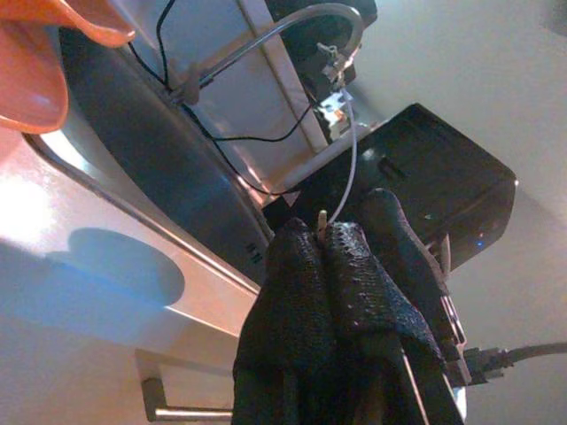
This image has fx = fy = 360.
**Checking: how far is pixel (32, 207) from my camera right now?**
14.8 cm

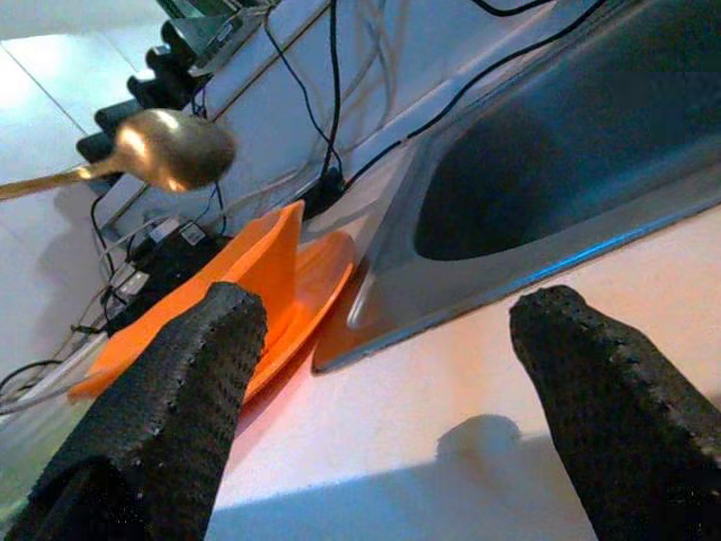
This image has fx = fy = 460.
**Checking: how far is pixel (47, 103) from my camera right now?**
86.9 cm

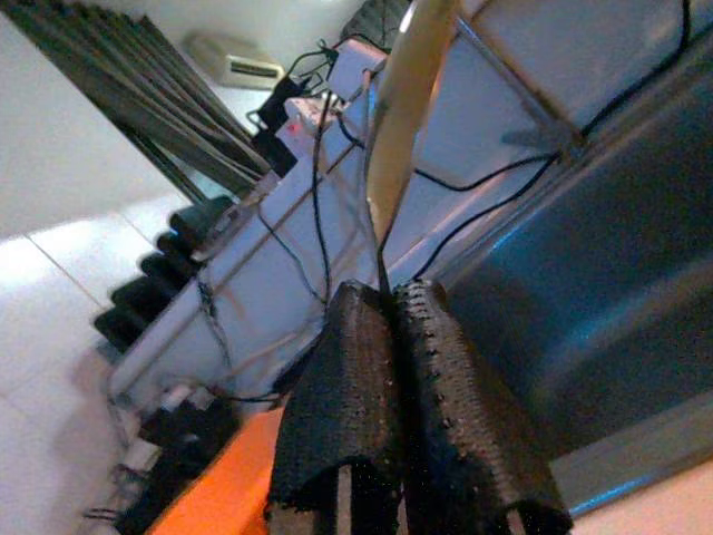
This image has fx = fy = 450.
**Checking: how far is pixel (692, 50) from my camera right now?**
45.3 cm

